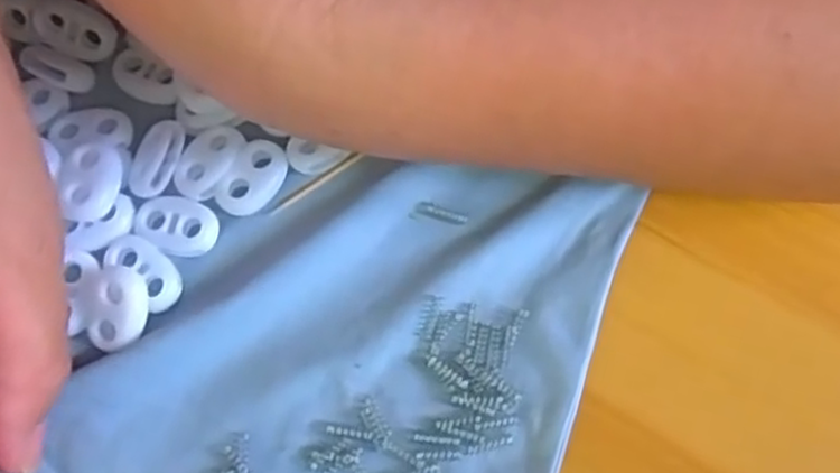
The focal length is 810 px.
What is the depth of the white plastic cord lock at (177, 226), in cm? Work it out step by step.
Edge pixels: (134, 226), (219, 226)
Actual size ≈ 2.3 cm
Apparent size = 219 - 134 = 85 px
Depth = focal length * actual size / apparent size = 810 * 2.3 / 85 = 21.9 cm
